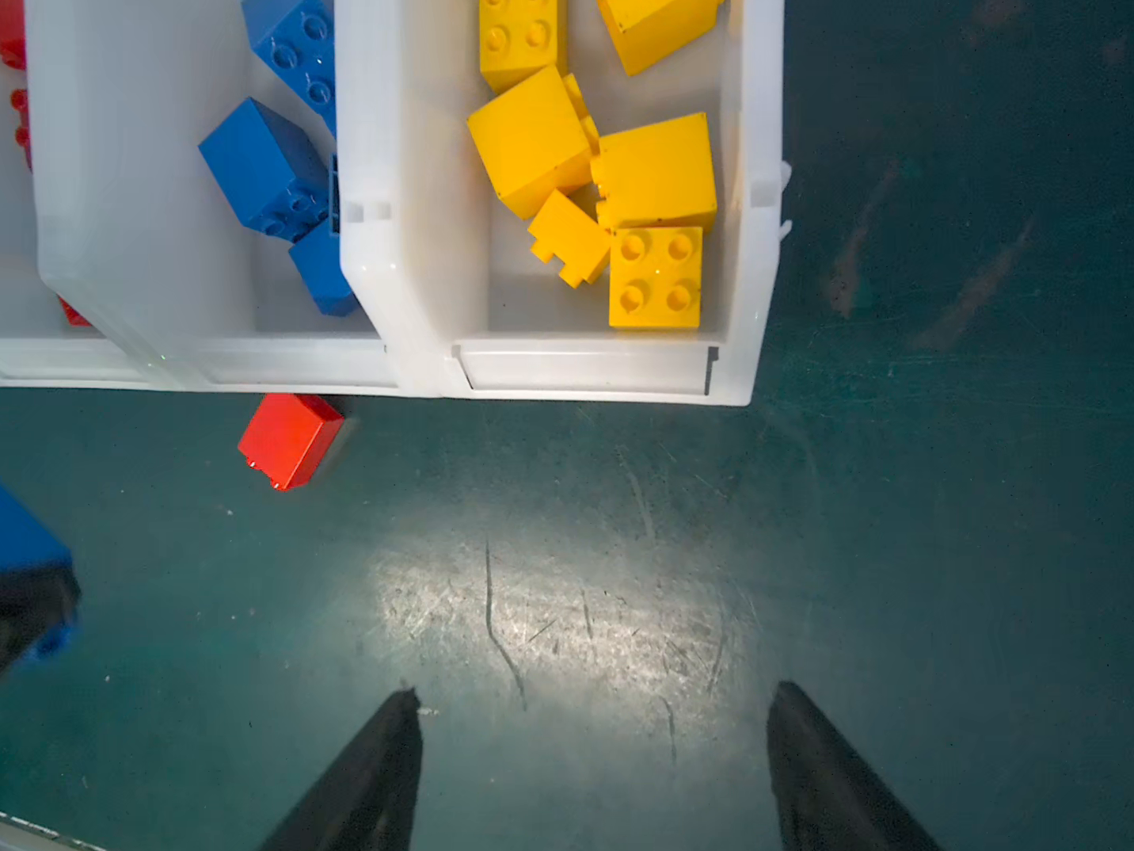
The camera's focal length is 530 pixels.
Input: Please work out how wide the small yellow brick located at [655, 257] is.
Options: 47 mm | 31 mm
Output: 31 mm
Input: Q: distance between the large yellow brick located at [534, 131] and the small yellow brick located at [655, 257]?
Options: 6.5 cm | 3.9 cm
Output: 6.5 cm
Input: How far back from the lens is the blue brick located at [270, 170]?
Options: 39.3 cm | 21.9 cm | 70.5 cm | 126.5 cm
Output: 21.9 cm
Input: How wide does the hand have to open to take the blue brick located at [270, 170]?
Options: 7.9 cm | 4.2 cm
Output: 4.2 cm
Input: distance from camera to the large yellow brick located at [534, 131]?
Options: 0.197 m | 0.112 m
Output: 0.197 m
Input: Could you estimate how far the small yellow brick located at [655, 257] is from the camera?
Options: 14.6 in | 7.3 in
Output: 7.3 in
